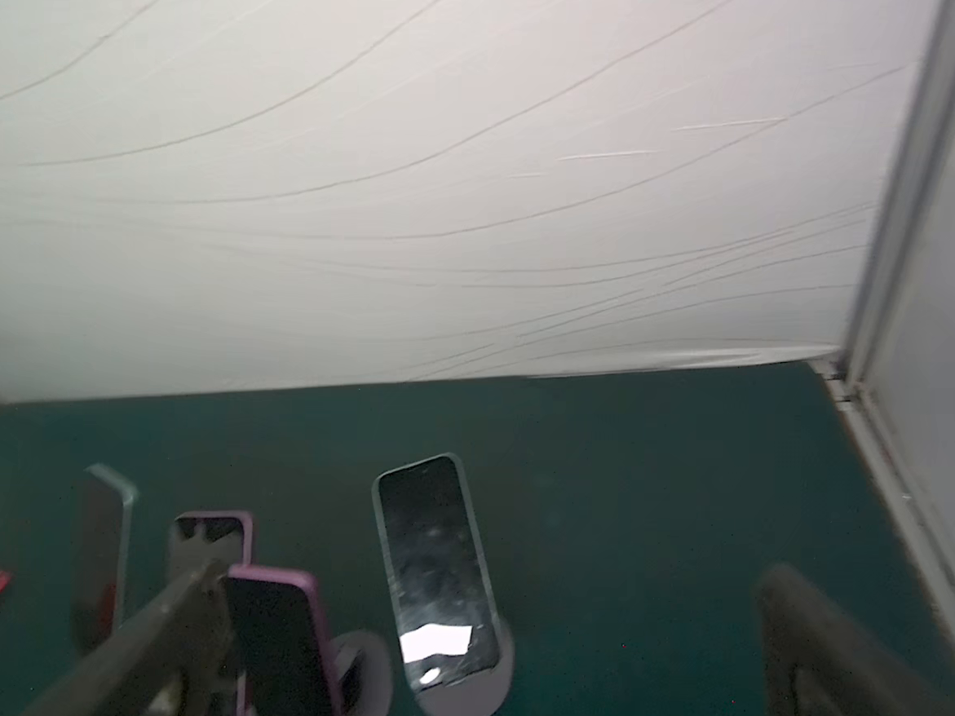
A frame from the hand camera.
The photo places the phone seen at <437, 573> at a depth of 0.419m.
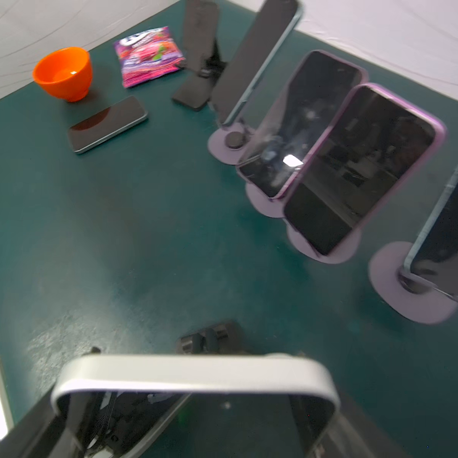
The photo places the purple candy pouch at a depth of 0.533m.
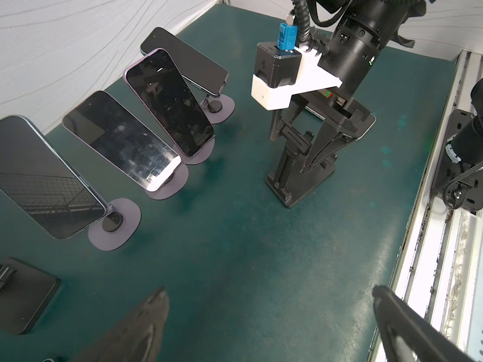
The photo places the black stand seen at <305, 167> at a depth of 0.274m.
